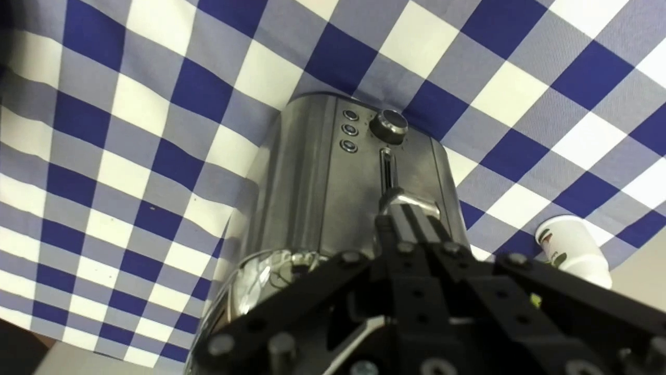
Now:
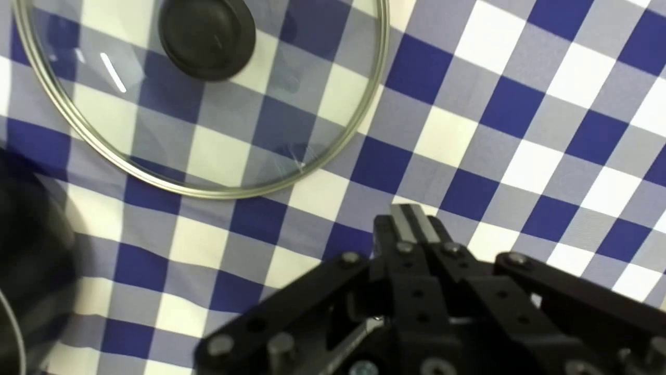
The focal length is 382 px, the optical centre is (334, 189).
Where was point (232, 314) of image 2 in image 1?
[198, 118]
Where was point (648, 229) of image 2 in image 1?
out of view
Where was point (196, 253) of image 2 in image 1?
[159, 29]
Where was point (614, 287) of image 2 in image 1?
[633, 183]
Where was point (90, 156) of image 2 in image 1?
out of view
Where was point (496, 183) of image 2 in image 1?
[540, 11]
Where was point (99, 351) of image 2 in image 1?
[54, 130]
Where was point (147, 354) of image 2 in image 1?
[105, 145]
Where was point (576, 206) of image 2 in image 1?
[629, 67]
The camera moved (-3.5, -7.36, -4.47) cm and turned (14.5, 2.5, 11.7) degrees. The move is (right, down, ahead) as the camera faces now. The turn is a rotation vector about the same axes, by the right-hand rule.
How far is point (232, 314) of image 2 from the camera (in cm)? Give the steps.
In image 1: (198, 118)
Lens distortion: small
Without the rotation = (198, 118) rotated by (-14.5, -2.5, -11.7) degrees = (178, 246)
Disparity in y = 246 − 314 = -68 px
Pixels from centre = 246 − 189 = 57 px
Depth = (focal length × move down − pixels from centre × move ahead) / disparity = (382 × (-7.36) − 57 × (-4.47)) / (-68) = (-2811.52 − (-254.79)) / (-68) = -2556.73 / (-68) = 37.6 cm
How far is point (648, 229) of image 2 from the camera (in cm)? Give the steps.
In image 1: out of view, so can't triangulate
Estimated depth ≈ 37.7 cm
